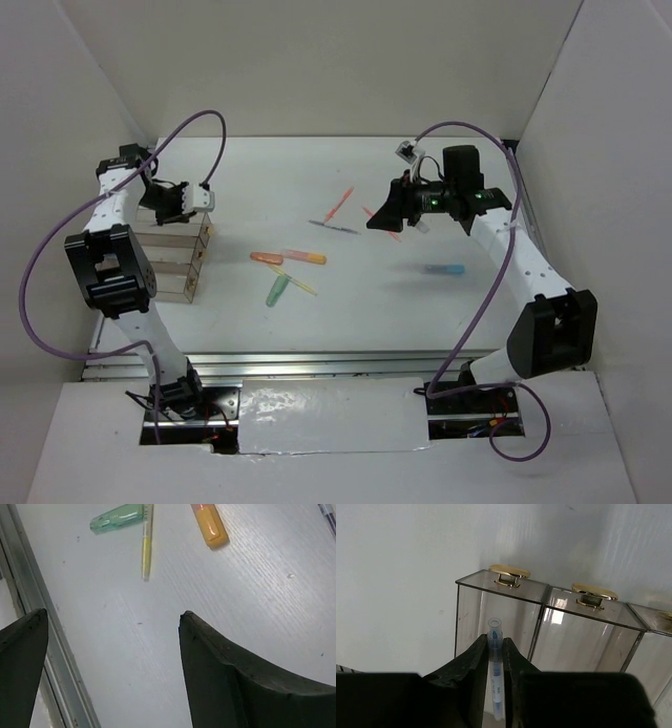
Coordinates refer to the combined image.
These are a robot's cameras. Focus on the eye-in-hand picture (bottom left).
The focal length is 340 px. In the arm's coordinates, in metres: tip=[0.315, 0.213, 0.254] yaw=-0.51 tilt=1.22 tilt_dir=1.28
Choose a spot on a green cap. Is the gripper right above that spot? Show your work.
Green cap: at (118, 517)
Spot straight below the gripper: (240, 649)
Offset right in the picture ≈ -0.139 m
Offset up in the picture ≈ 0.175 m
Picture right, in the arm's axes = (cos(yaw), sin(yaw)) = (cos(-0.51), sin(-0.51)) = (0.873, -0.488)
Picture up, in the arm's axes = (-sin(yaw), cos(yaw)) = (0.488, 0.873)
Move = offset right × picture right + offset up × picture up = -0.139 × (0.873, -0.488) + 0.175 × (0.488, 0.873) = (-0.036, 0.221) m
Goal = tip + move = (0.315, 0.213) + (-0.036, 0.221) = (0.279, 0.434) m
Length of the move = √((-0.036)² + 0.221²) = 0.224 m
Lined up (within 0.02 m)? 0.224 ≥ 0.02, so no
